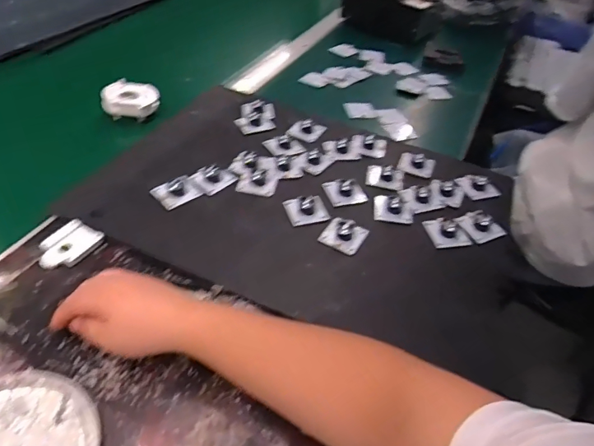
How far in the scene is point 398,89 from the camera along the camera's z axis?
836 mm

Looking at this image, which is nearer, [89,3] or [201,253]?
[201,253]

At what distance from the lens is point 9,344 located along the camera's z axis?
0.40m

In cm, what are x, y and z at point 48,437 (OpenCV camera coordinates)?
(-18.8, 16.3, 35.0)

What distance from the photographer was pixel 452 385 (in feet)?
1.12

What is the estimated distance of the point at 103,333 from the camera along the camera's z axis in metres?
0.37

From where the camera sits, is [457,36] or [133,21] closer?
[133,21]

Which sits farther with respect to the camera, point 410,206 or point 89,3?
point 89,3

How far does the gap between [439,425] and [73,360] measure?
0.30 m

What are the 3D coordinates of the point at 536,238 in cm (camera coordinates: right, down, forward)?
(44.1, 2.8, 84.8)

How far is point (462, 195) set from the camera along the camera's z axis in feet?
1.99

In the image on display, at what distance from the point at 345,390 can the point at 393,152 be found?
416 mm

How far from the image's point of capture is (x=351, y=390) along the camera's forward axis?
349 mm

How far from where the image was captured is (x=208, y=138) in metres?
0.65

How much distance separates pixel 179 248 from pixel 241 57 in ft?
2.11

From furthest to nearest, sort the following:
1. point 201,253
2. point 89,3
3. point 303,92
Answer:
point 89,3
point 303,92
point 201,253

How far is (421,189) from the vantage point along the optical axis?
1.926 ft

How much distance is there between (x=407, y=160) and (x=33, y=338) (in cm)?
49.3

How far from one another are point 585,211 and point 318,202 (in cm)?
59.3

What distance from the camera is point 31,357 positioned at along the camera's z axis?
39.4 cm

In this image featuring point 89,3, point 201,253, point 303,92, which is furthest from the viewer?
point 89,3

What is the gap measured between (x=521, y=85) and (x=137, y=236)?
1201 millimetres

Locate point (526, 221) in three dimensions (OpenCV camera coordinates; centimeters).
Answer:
(41.9, -0.2, 84.2)
